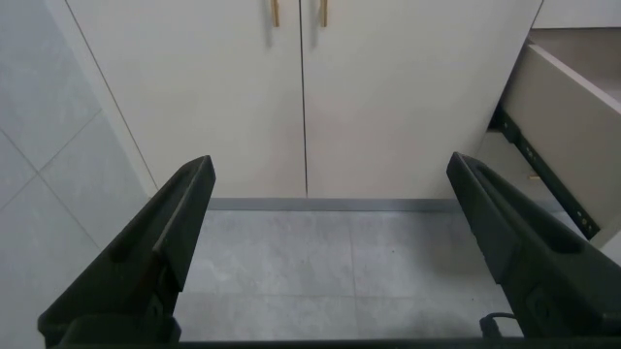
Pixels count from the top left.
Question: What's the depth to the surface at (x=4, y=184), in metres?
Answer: The camera is 0.480 m from the surface at (x=4, y=184).

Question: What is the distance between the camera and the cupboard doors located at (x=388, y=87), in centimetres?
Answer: The depth is 65.4 cm.

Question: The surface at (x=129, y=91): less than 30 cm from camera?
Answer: No.

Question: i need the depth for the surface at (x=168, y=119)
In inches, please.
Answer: It's roughly 28.2 in from the lens.

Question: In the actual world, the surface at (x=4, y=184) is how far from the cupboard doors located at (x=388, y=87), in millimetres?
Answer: About 691 mm apart.

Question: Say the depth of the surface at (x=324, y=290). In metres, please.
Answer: 0.813 m from the camera.

